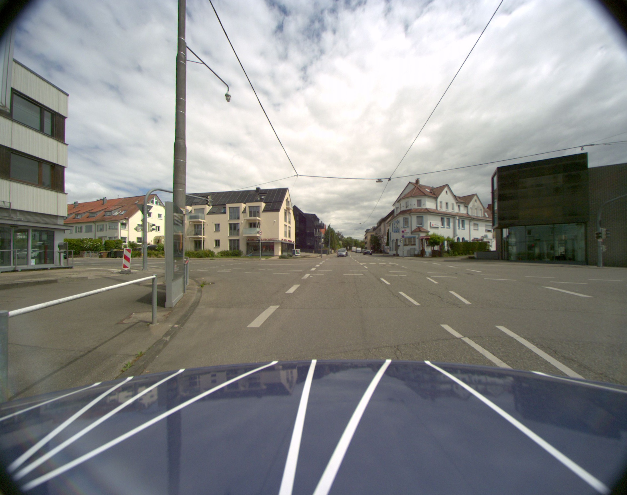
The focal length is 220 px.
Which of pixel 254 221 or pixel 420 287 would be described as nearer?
pixel 420 287

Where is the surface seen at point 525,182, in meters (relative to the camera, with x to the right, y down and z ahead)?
(20.57, -6.64, 21.52)

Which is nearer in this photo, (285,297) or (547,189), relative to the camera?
(285,297)

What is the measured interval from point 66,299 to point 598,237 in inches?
1306

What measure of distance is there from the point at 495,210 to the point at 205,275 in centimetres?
3041

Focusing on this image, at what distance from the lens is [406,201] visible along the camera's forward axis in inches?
1513

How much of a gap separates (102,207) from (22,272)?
54731mm

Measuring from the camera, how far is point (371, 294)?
24.4 feet

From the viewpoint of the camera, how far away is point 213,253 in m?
34.3

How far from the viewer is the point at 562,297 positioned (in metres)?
6.83

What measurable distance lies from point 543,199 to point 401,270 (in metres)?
18.2

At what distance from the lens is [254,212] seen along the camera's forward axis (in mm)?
37179

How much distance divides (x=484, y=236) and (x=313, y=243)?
35.8 m

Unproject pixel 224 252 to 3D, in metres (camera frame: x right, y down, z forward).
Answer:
(-14.67, 0.36, 35.88)

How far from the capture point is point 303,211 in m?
53.6

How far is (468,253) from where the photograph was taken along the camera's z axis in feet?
117

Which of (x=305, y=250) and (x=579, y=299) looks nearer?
(x=579, y=299)

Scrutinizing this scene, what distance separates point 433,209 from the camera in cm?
3770

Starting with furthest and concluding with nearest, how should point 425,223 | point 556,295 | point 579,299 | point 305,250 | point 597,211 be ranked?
point 305,250 → point 425,223 → point 597,211 → point 556,295 → point 579,299

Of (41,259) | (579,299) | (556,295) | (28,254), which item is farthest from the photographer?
(41,259)

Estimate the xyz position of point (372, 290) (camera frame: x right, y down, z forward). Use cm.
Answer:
(211, 148, 805)

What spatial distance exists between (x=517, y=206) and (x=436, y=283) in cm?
2048

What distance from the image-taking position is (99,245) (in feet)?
128
